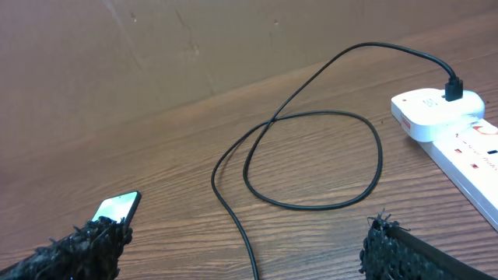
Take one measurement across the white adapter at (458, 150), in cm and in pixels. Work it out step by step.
Real size ≈ 7.3 cm
Edges: (440, 168), (489, 123)
Size in pixels = √((489 − 440)² + (168 − 123)²) = 67 px
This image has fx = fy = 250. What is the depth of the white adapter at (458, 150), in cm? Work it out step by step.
Depth = focal length × real size / size in pixels = 250 × 7.3 / 67 = 27.2 cm
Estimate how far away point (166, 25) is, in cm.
56.4
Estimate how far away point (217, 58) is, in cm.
60.1
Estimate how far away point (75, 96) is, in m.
0.678
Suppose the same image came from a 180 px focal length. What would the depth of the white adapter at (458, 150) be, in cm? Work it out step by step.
Depth = focal length × real size / size in pixels = 180 × 7.3 / 67 = 19.6 cm
